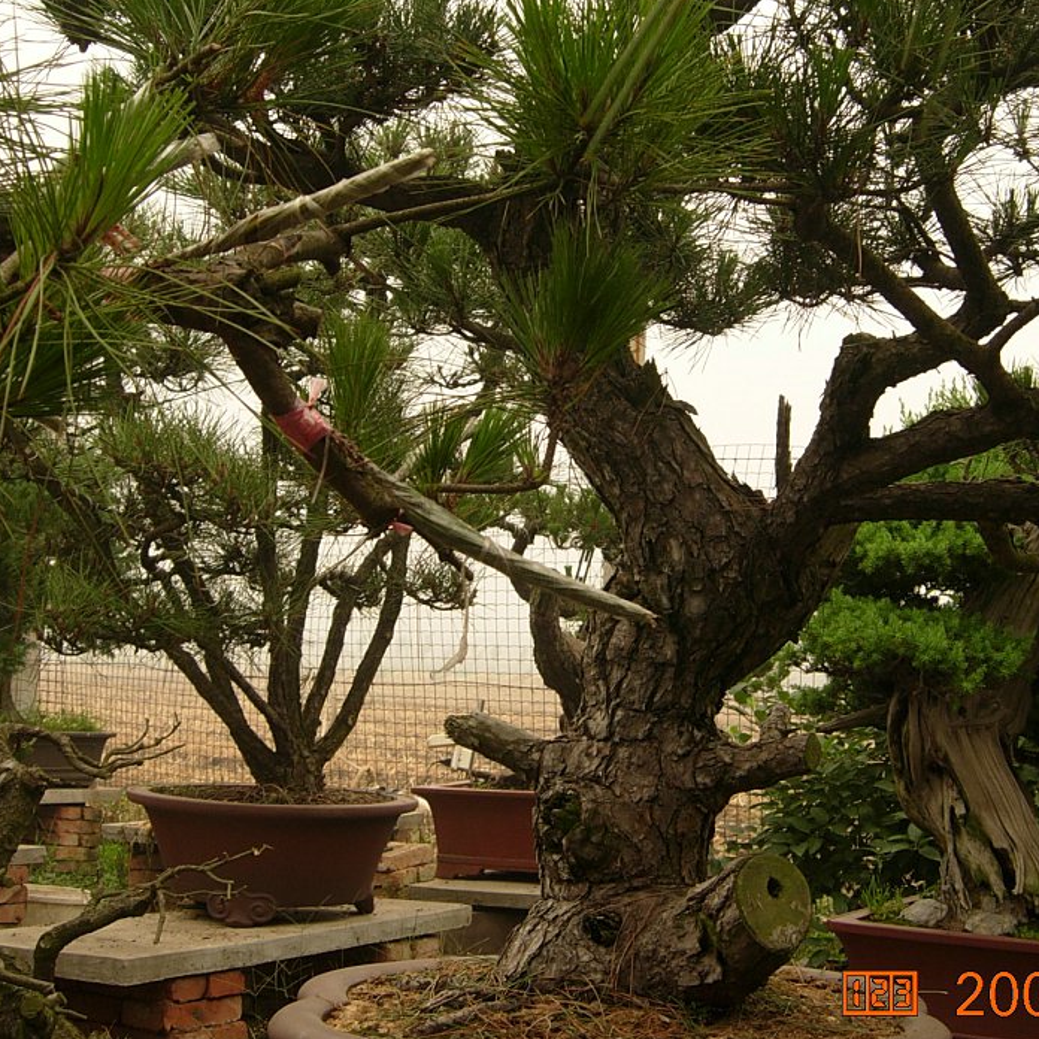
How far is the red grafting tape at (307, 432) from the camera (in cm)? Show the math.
Edges: (279, 416), (310, 452)
Actual size ≈ 3.5 cm
Apparent size = √((310 − 279)² + (452 − 416)²) = 48 px
Focal length ≈ 1880 px
Distance = focal length × actual size ÷ apparent size = 1880 × 3.5 ÷ 48 = 137.1 cm
